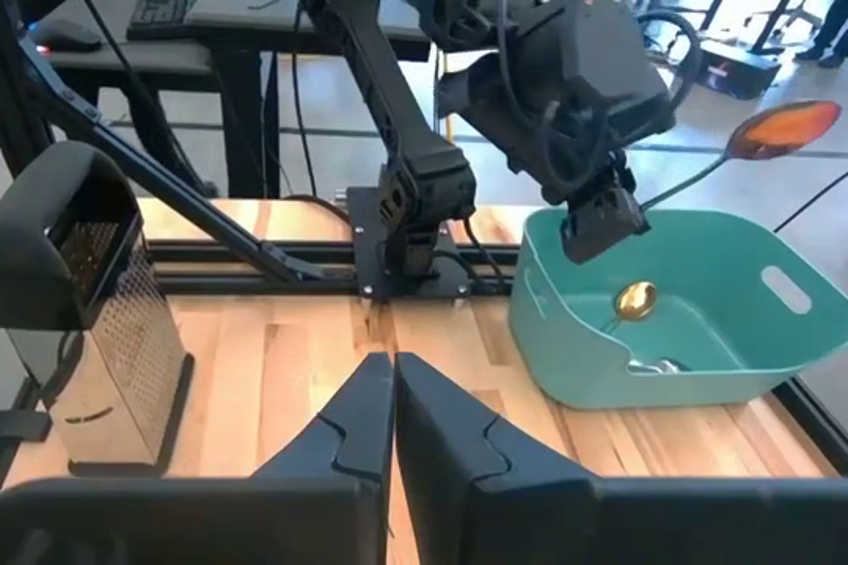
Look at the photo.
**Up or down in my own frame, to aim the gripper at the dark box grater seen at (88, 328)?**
down

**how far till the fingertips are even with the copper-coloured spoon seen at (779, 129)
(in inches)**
about 11.1 in

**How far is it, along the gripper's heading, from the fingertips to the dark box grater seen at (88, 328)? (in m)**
about 0.174 m

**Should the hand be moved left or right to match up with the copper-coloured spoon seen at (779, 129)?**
right

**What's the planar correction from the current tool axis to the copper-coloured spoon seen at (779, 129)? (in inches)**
11.7 in right, 1.3 in up

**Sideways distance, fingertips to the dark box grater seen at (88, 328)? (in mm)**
165 mm left

